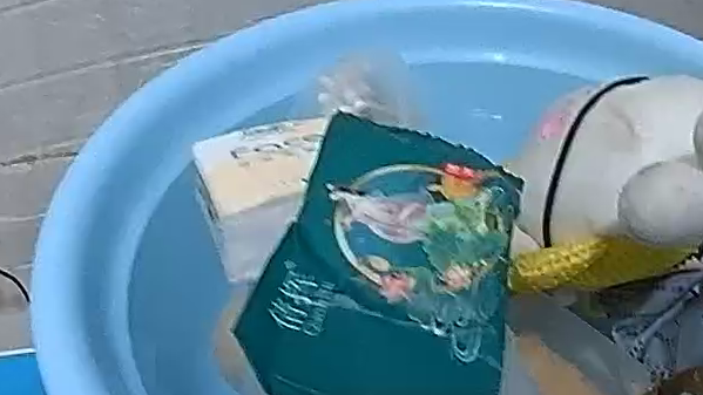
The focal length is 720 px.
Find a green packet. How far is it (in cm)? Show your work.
Position in the image: (374, 307)
Opposite edges: (275, 250), (504, 310)
Size in pixels = sqrt((504 - 275)**2 + (310 - 250)**2) = 237 px
Physical size ~ 4.9 cm
Distance = focal length * physical size / size in pixels = 720 * 4.9 / 237 = 14.9 cm
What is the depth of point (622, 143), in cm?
19.9
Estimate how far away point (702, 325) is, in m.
0.211
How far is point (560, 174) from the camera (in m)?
0.209
